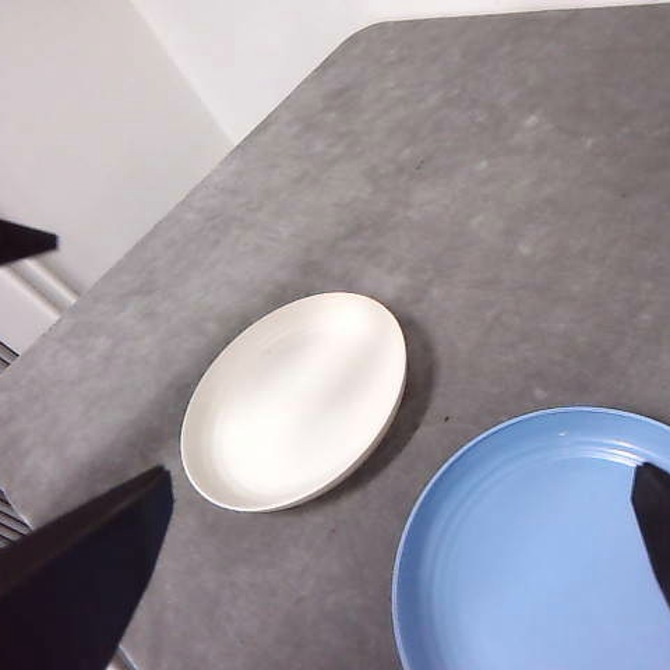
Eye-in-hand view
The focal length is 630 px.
**Sideways distance, fingertips to the white plate @ (299, 398), in centimetres? Positive means right.**
-8.4

**how far from the blue plate @ (522, 571) are the gripper tips right now
Answer in centimetres.**
26.3

